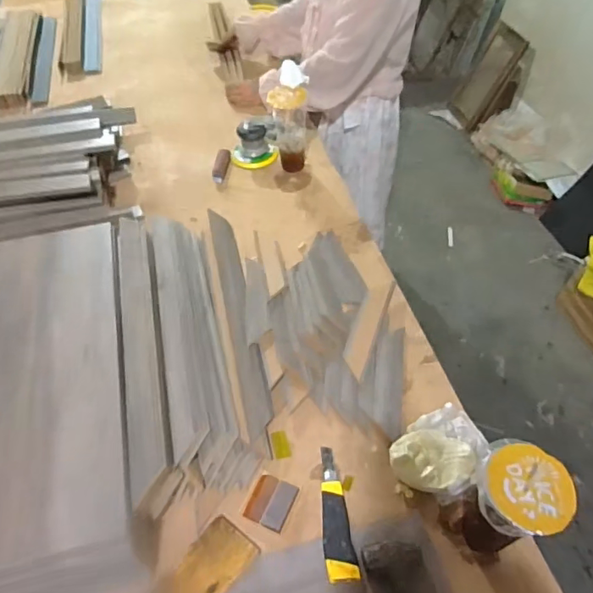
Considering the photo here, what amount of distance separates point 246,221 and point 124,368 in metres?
0.471

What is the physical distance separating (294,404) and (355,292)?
24.8 cm

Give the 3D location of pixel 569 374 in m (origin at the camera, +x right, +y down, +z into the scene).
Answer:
(0.999, 0.287, 1.802)

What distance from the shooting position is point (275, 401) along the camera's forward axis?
77.7cm

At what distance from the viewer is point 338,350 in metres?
0.815

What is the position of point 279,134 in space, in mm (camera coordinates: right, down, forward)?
(-38, -370, 1124)

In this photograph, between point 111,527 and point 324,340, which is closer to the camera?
point 111,527

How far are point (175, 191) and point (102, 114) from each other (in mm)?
236

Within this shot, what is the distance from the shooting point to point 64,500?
22.62 inches

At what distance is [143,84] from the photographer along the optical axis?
4.753 feet

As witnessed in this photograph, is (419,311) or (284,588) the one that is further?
(419,311)

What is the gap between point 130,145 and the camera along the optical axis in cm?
124.0

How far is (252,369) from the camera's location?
2.574 feet

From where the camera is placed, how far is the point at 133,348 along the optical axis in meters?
0.712

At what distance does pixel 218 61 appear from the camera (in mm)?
1485

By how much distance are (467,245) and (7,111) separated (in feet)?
5.673

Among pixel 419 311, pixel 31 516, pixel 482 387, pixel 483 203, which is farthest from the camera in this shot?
pixel 483 203

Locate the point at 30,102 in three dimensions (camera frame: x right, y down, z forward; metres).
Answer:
(-0.734, -0.536, 1.358)

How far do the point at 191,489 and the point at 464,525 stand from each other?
1.217ft

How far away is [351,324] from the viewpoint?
845mm

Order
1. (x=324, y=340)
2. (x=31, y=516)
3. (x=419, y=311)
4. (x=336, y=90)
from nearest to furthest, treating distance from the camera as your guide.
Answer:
(x=31, y=516) < (x=324, y=340) < (x=336, y=90) < (x=419, y=311)

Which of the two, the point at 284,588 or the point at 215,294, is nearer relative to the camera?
the point at 284,588

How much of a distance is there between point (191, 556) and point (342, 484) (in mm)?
223
